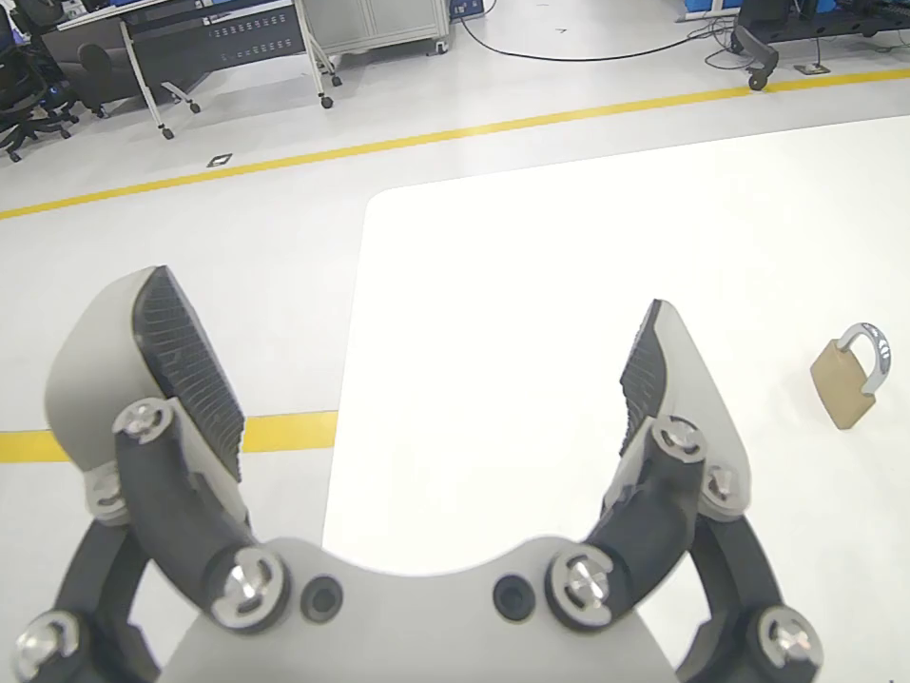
To fit around the padlock at (x=846, y=379), the fingers should spread four centimetres.
